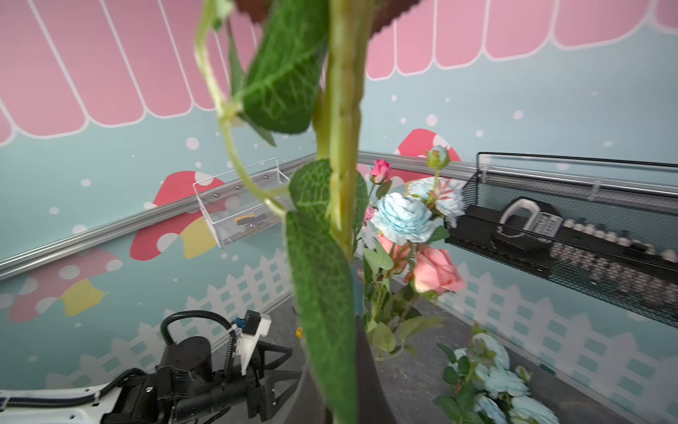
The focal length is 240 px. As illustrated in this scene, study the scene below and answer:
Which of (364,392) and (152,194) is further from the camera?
(152,194)

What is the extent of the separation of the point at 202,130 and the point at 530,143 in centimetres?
77.0

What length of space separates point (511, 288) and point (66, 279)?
3.477 feet

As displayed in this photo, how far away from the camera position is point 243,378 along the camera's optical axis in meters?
0.421

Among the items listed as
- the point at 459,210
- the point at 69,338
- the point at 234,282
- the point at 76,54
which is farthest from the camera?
the point at 234,282

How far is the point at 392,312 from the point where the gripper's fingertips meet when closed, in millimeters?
269

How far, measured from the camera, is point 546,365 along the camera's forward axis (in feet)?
1.929

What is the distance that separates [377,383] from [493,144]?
23.35 inches

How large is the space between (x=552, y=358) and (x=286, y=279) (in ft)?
2.668

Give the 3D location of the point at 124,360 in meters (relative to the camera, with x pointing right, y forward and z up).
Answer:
(-0.568, 0.643, -0.394)

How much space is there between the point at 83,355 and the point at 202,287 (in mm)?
281

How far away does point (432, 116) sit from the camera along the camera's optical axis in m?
0.605

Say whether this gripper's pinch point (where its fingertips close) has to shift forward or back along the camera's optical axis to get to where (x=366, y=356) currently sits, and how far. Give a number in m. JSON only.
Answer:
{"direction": "back", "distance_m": 0.018}

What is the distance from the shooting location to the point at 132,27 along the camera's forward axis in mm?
515

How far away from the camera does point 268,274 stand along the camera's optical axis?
884 millimetres

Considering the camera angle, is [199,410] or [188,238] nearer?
[199,410]

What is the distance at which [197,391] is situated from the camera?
1.246 feet

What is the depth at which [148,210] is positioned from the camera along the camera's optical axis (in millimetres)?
596

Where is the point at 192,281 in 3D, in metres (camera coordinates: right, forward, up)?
(-0.425, 0.713, -0.214)

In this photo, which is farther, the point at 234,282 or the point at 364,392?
the point at 234,282

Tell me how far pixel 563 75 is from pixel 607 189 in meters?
0.191

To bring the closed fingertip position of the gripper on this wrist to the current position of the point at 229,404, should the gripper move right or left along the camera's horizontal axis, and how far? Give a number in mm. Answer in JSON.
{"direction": "left", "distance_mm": 179}

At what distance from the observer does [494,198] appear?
0.516 m

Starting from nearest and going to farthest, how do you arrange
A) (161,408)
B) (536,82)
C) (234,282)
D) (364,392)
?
(364,392), (161,408), (536,82), (234,282)

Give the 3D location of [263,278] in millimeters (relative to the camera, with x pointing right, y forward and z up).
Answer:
(-257, 876, -251)

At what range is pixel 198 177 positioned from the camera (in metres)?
0.662

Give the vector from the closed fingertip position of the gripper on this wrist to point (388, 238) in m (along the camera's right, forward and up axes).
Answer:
(0.065, 0.189, 0.014)
